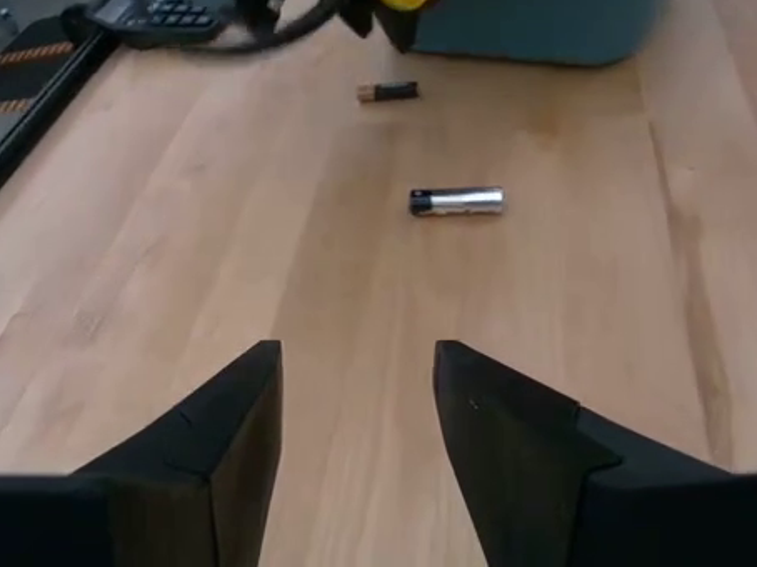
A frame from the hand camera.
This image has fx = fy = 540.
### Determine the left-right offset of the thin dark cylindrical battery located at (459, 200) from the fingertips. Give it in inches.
right 2.5 in

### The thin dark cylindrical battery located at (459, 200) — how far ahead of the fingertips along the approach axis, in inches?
about 7.3 in

